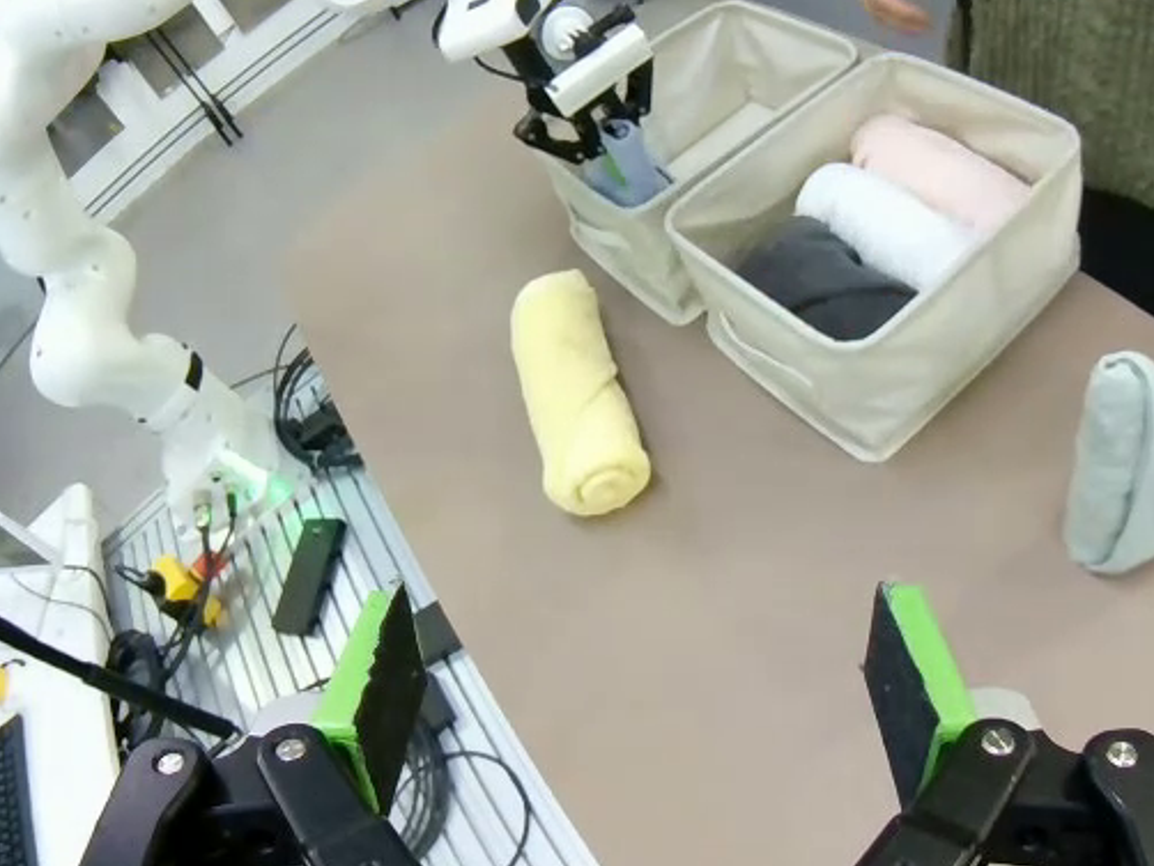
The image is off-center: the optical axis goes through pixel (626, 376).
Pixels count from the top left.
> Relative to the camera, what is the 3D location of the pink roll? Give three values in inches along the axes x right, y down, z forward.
(10.2, -7.2, 26.2)
